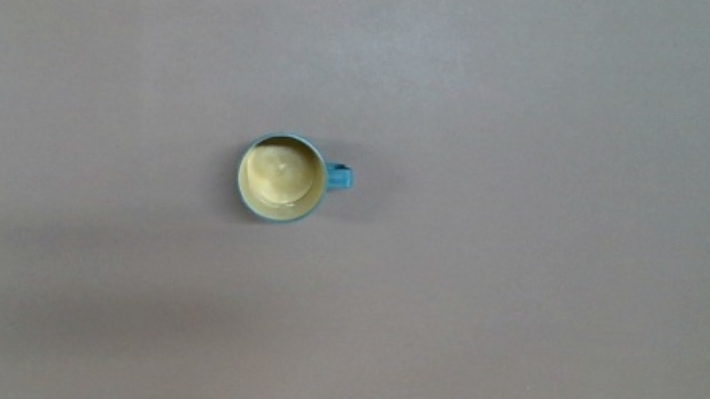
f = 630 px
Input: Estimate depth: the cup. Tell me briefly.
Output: The cup has a depth from the camera of 64.7 centimeters.
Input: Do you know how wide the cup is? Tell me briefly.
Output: In reality, the cup is 9.2 centimeters wide.
